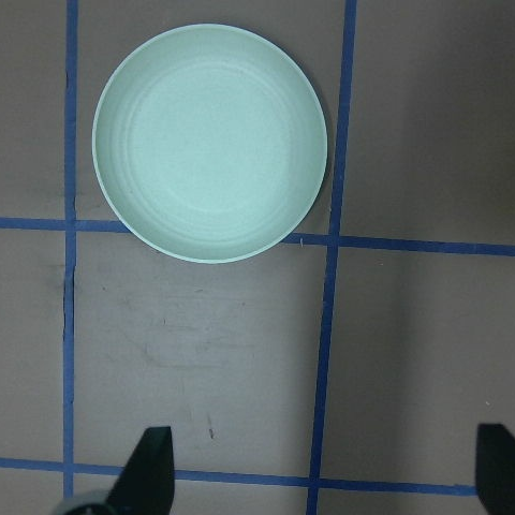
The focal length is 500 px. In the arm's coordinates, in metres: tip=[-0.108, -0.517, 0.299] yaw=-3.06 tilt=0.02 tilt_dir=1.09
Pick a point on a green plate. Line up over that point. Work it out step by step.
Green plate: at (210, 142)
Where the gripper would land: (299, 281)
Gap right in the picture ≈ -0.079 m
Gap up in the picture ≈ 0.128 m
Picture right, in the arm's axes = (cos(yaw), sin(yaw)) = (cos(-3.06), sin(-3.06)) = (-0.997, -0.082)
Picture up, in the arm's axes = (-sin(yaw), cos(yaw)) = (0.082, -0.997)
Move = gap right × picture right + gap up × picture up = -0.079 × (-0.997, -0.082) + 0.128 × (0.082, -0.997) = (0.089, -0.121) m
Goal = tip + move = (-0.108, -0.517) + (0.089, -0.121) = (-0.019, -0.638) m
Distance to move = √(0.089² + (-0.121)²) = 0.150 m
Lined up before the move (within 0.02 m)? 0.150 ≥ 0.02, so no
